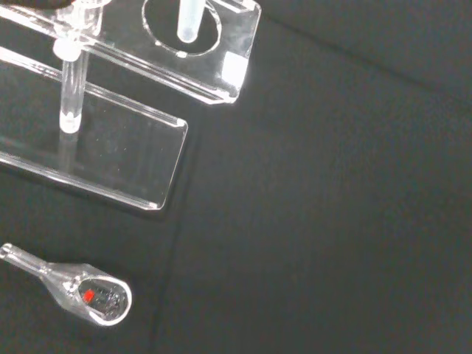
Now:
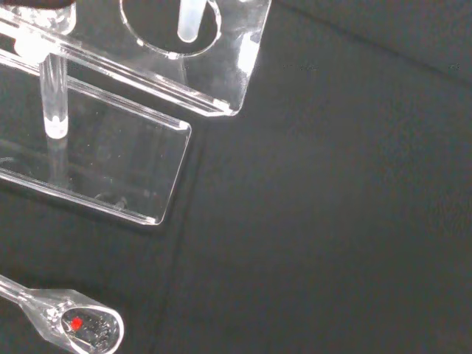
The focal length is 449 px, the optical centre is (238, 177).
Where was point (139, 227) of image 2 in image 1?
[142, 212]
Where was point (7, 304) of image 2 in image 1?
[28, 277]
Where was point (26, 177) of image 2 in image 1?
[43, 166]
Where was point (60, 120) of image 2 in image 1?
[74, 116]
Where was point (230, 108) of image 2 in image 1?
[229, 96]
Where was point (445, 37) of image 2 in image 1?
[414, 48]
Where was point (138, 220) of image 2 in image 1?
[141, 206]
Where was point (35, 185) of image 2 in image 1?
[50, 174]
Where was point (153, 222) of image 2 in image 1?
[155, 207]
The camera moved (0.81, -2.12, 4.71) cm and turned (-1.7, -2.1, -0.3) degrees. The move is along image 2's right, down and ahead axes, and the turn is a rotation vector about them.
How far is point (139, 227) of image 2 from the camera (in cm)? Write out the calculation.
Same point in image 1: (142, 212)
Lens distortion: small
Corrected for the turn = (142, 212) rotated by (1.7, 2.1, 0.3) degrees = (159, 198)
Disparity in y = 198 - 227 = -29 px
Pixels from centre = 198 - 177 = 21 px
Depth = (focal length * move down - pixels from centre * move ahead) / disparity = (449 * (-2.12) - 21 * 4.71) / (-29) = (-951.88 - 98.91) / (-29) = -1050.79 / (-29) = 36.2 cm
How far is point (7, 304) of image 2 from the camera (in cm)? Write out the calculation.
Same point in image 1: (28, 277)
Lens distortion: small
Corrected for the turn = (28, 277) rotated by (1.7, 2.1, 0.3) degrees = (48, 261)
Disparity in y = 261 - 304 = -43 px
Pixels from centre = 261 - 177 = 84 px
Depth = (focal length * move down - pixels from centre * move ahead) / disparity = (449 * (-2.12) - 84 * 4.71) / (-43) = (-951.88 - 395.64) / (-43) = -1347.52 / (-43) = 31.3 cm
